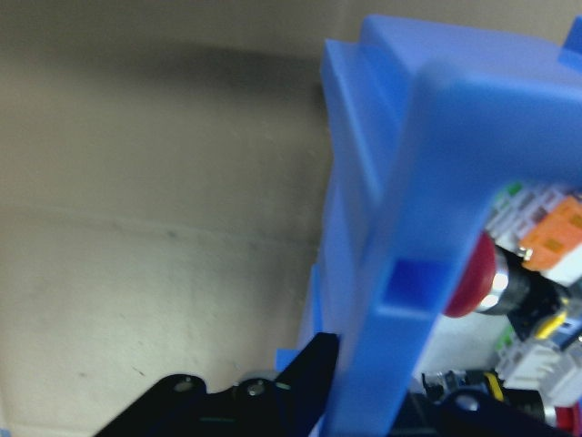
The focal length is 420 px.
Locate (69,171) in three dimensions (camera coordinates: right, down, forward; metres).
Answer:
(-0.154, -0.032, 0.287)

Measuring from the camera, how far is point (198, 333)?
0.356 m

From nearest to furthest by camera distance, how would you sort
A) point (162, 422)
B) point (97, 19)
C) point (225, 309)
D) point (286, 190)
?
point (162, 422) < point (97, 19) < point (286, 190) < point (225, 309)

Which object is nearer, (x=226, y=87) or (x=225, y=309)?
(x=226, y=87)

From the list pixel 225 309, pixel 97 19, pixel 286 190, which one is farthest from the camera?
pixel 225 309

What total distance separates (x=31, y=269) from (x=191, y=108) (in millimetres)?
179

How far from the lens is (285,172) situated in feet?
0.965

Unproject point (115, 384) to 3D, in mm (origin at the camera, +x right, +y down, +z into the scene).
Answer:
(-161, 149, 379)

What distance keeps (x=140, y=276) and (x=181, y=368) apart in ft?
0.331

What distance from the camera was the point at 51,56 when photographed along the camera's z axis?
0.834 ft

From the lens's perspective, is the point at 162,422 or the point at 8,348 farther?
the point at 8,348

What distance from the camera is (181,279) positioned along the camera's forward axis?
1.084ft

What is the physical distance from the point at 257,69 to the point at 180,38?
0.161 ft

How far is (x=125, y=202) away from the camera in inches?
11.76

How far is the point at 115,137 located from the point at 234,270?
12.8 centimetres

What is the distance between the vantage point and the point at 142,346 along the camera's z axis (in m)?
0.360

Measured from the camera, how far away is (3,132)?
273 mm

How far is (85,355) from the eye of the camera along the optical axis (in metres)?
0.362

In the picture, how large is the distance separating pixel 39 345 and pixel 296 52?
1.038 ft

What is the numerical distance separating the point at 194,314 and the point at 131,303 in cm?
5.0

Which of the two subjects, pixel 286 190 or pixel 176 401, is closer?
pixel 176 401

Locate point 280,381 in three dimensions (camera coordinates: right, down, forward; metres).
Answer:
(-0.004, 0.043, 0.110)

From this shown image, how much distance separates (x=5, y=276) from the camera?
0.322 meters
